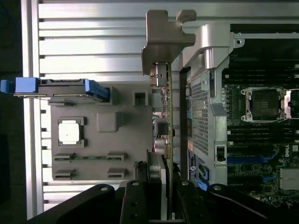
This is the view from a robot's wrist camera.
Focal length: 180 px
<question>In this picture, how far from the camera is the silver bracket at (163, 37)? In metres, please. Leave out the unit.</question>
<answer>0.099</answer>
<question>Which of these two is further from the camera: the surface at (62, 157), the open computer case at (210, 93)?</question>
<answer>surface at (62, 157)</answer>
<question>For this image, determine the depth of the surface at (146, 124). In metres, please. Leave out the unit.</question>
<answer>0.399</answer>
<question>Need depth of the surface at (238, 80) from the camera. In metres, please. Leave out the unit.</question>
<answer>0.384</answer>
<question>In terms of distance from the camera, does the surface at (244, 56) exceed the surface at (179, 45)? (Y/N)</question>
<answer>Y.</answer>
